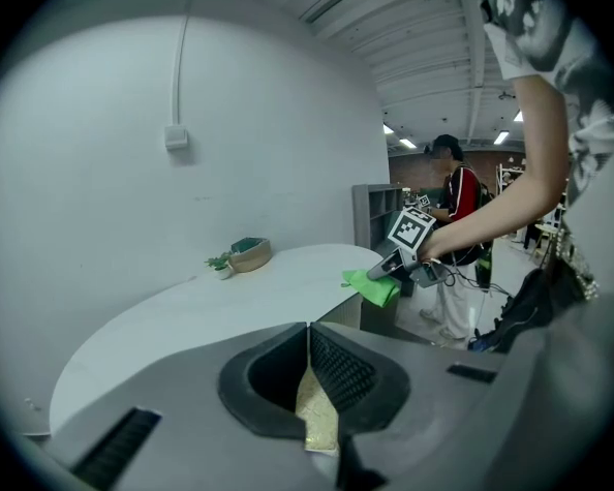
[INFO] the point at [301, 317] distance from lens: 14in.
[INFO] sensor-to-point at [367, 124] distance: 51in.
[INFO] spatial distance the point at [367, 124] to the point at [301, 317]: 71in.
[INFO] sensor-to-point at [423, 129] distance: 123in.
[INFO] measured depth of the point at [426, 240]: 11in.
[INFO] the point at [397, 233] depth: 12in.
